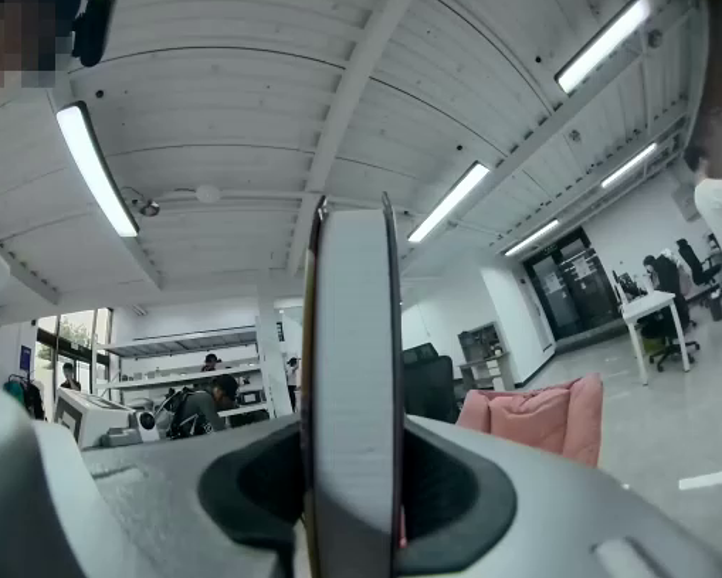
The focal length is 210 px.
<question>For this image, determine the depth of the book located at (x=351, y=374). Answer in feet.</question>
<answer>0.3 feet or so.</answer>
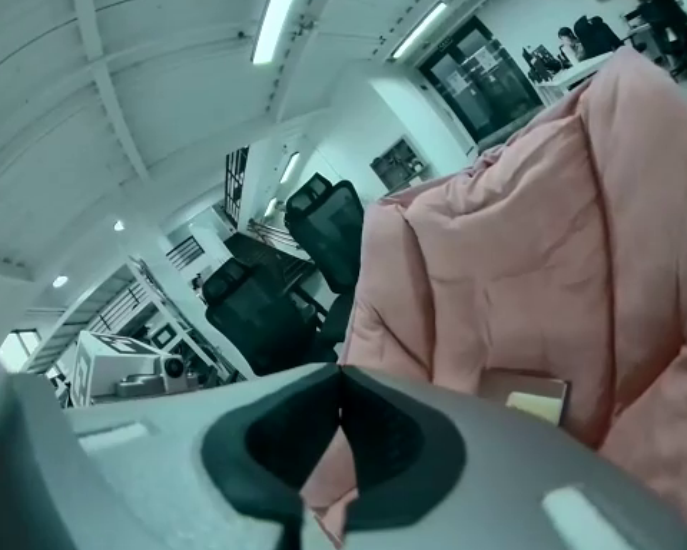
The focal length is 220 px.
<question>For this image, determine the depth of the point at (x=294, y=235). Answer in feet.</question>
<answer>4.8 feet or so.</answer>
